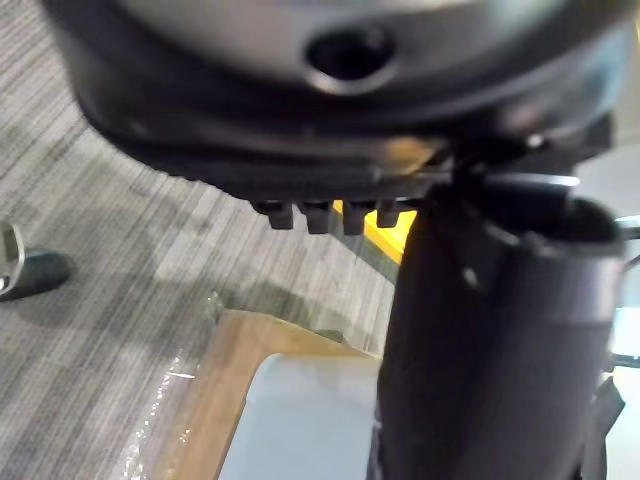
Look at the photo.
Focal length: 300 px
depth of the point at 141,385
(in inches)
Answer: 22.0 in or so.
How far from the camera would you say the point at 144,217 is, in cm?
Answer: Somewhere near 57.0 cm.
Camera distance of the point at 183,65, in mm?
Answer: The camera is 40 mm from the point at 183,65.
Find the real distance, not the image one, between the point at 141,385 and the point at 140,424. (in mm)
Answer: Around 72 mm, point to point.
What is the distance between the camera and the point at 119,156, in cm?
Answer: I'd say 54.4 cm.
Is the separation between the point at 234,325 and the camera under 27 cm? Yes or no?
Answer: no
